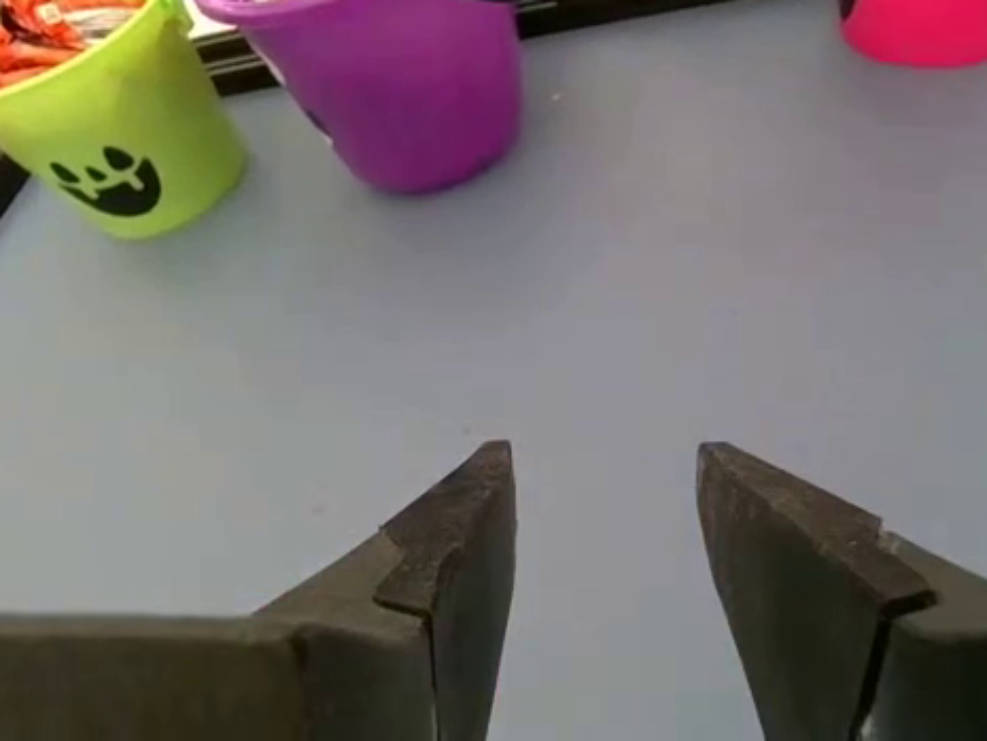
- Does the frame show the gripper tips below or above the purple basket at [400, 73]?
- The gripper tips appear below the purple basket at [400, 73] in the frame.
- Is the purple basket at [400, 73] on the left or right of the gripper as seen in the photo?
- In the photo, the purple basket at [400, 73] is found to the left of the gripper.
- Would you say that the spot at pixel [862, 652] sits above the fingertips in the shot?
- No.
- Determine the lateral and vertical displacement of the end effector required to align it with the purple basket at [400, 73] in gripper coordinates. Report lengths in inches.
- The alignment correction needed for the purple basket at [400, 73] in the gripper frame is 3.1 in left and 2.9 in up.
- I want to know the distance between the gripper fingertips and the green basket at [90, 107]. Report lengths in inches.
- Measured from the fingertips, the green basket at [90, 107] is 15.7 in away.
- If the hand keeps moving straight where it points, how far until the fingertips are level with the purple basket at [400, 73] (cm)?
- The along-axis distance from the fingertips to the purple basket at [400, 73] works out to 25.8 cm.
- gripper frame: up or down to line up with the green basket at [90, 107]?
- In the gripper's own frame, the vertical direction toward the green basket at [90, 107] is up.
